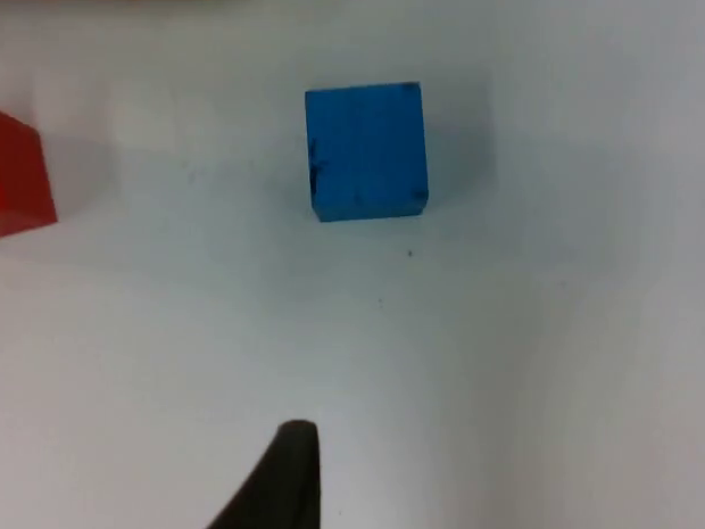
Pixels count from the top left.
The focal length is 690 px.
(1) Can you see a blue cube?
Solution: Yes.
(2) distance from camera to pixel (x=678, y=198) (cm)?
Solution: 33.7 cm.
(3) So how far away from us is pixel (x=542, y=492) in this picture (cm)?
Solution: 32.5 cm.
